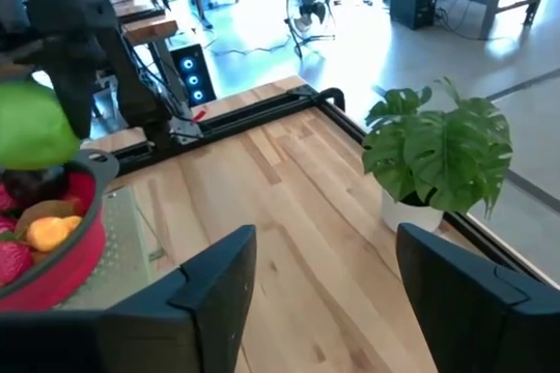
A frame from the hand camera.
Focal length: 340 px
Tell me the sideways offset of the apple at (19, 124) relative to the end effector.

Left: 0.229 m

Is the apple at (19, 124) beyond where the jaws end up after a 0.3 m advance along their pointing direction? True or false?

False

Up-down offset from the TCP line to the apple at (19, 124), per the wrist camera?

Up: 0.008 m

